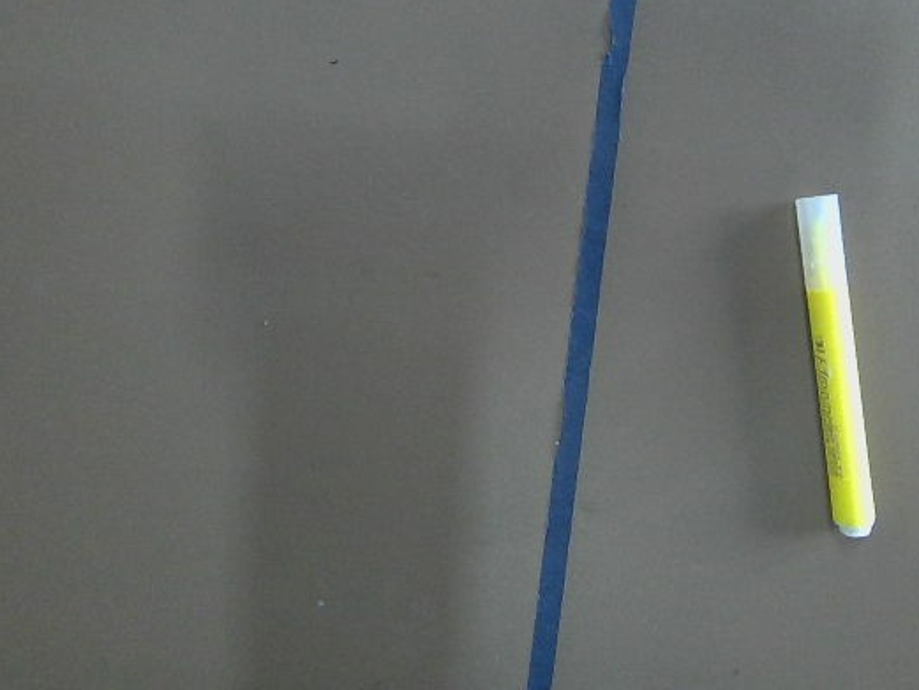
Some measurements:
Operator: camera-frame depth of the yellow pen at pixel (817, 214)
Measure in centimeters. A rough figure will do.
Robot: About 31 cm.
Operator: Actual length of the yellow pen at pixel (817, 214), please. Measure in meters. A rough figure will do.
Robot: close to 0.14 m
